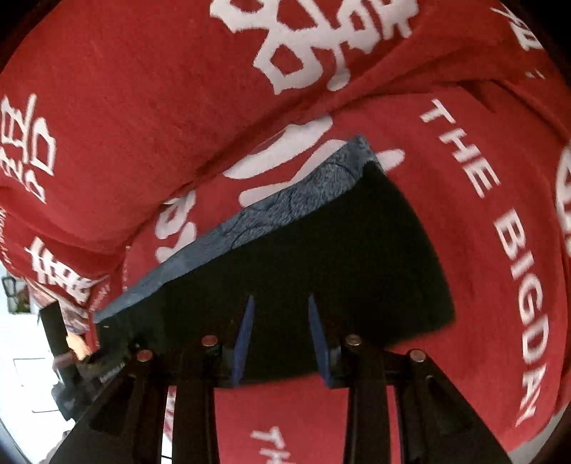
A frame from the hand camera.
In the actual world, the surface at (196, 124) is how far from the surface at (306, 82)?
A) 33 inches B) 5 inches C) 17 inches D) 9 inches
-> B)
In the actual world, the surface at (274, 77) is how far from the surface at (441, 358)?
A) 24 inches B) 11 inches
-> B)
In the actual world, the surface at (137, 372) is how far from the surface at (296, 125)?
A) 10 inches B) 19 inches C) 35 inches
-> A)
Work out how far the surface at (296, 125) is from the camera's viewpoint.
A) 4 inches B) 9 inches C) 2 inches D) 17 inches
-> B)
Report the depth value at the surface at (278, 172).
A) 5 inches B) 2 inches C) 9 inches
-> C)
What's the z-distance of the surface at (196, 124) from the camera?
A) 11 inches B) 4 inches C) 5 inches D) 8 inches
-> D)
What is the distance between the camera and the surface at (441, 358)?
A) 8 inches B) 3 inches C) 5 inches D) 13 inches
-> C)
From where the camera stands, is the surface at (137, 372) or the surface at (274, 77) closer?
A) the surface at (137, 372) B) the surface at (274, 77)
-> A)
